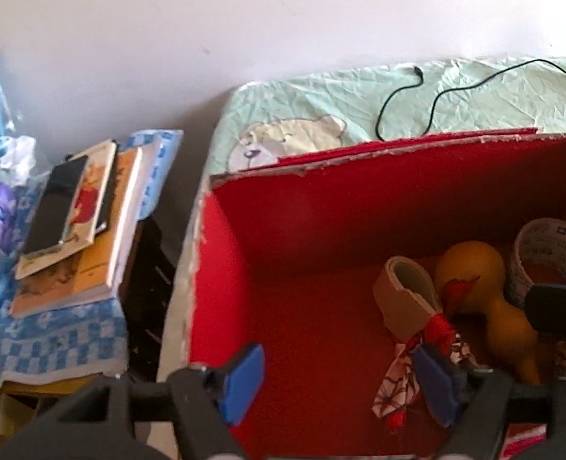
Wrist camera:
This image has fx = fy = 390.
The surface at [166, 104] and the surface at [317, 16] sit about 31.2 cm from each other.
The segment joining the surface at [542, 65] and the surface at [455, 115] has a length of 26.1 cm.
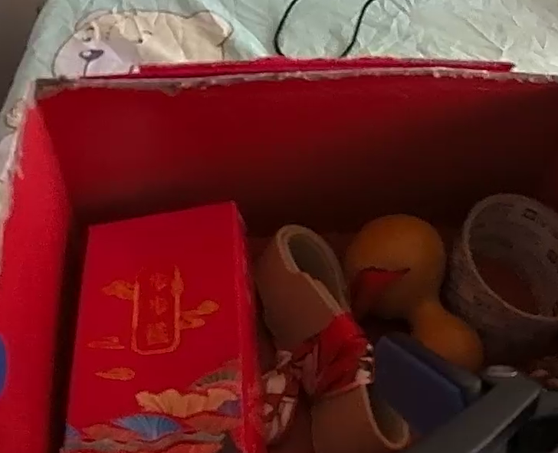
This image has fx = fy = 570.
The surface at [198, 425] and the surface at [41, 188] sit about 12.3 cm from each other.
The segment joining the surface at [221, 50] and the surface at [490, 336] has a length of 30.1 cm.
